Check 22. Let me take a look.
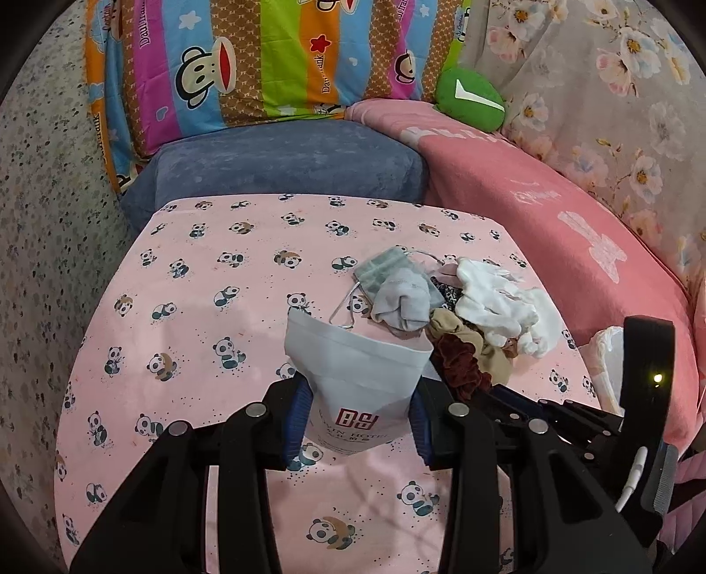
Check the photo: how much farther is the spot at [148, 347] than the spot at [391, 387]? 11.9 cm
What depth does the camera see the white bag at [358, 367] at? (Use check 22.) 9.9 cm
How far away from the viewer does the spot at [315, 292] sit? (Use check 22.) 30.0 cm
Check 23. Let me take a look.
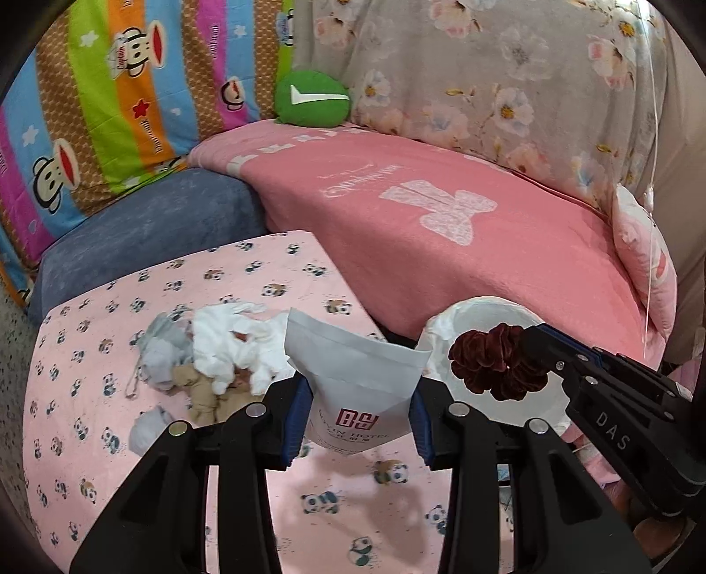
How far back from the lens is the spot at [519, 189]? 70.5 cm
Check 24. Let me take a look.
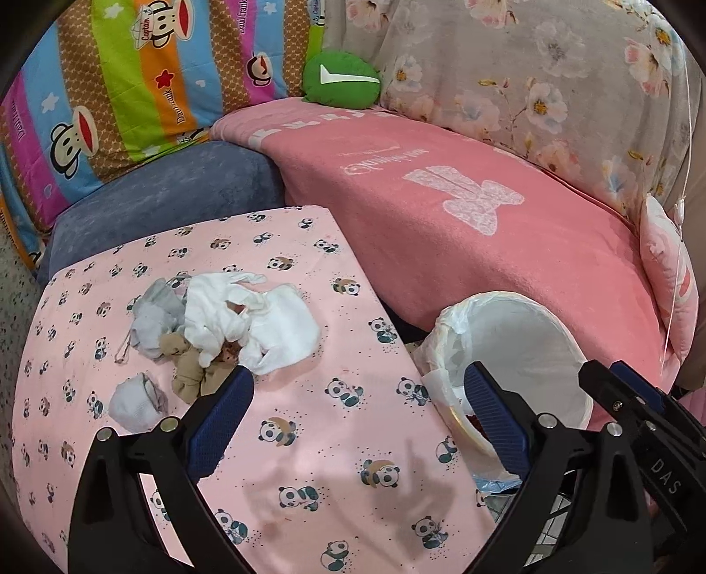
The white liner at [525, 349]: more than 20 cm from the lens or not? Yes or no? yes
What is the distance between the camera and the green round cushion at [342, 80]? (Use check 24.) 90.9 cm
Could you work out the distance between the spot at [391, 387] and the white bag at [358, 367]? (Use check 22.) 1.5 cm
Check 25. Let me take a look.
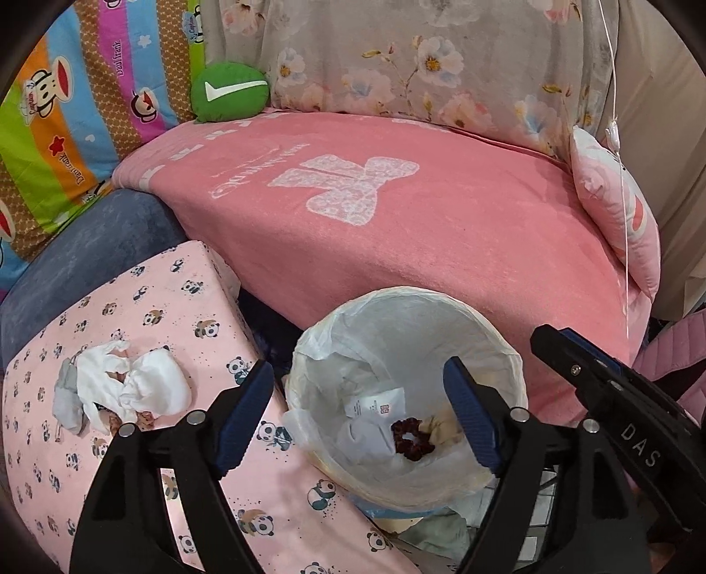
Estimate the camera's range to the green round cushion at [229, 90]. 79.7 cm
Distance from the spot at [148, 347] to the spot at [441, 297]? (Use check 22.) 33.0 cm
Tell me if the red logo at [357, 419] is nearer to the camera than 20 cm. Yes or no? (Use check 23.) yes
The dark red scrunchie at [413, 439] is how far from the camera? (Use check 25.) 38.7 cm
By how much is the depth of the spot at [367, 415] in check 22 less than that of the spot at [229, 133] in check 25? 60.1 cm
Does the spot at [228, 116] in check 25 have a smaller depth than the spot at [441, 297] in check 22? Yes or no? no
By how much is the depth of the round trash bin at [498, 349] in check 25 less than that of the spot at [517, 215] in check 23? 28.8 cm
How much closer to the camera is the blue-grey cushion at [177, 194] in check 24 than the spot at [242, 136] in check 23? 31.4 cm
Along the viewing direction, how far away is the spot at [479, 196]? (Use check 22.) 58.8 cm
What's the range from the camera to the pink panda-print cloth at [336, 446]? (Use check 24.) 21.7 cm
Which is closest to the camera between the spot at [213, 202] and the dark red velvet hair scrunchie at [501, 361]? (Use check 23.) the dark red velvet hair scrunchie at [501, 361]
